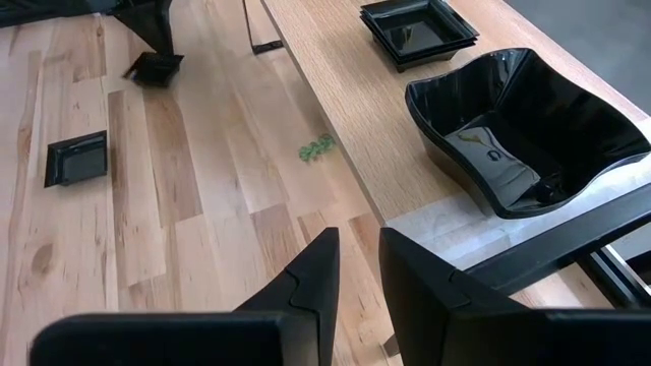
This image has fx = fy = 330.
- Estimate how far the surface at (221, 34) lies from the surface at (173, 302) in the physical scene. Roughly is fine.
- 40 centimetres.
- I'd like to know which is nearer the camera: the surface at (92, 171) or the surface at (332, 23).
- The surface at (332, 23).
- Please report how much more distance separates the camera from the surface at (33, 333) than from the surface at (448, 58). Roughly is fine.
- 4 centimetres.
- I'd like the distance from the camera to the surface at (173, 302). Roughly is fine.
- 29 centimetres.
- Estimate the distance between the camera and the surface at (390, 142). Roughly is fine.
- 20 centimetres.
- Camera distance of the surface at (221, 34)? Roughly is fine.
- 50 centimetres.
